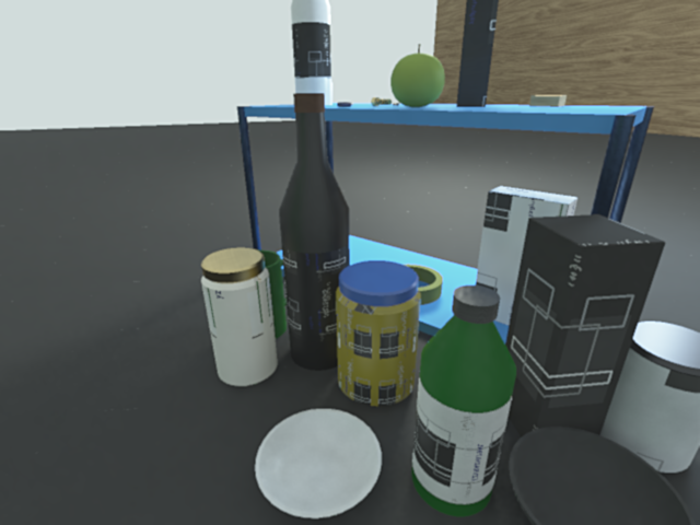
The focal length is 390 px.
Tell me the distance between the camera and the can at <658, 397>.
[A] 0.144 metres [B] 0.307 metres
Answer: [B]
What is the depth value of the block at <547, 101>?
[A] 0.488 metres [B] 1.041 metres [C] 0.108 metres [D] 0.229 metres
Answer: [A]
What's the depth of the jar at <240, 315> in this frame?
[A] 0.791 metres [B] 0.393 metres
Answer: [B]
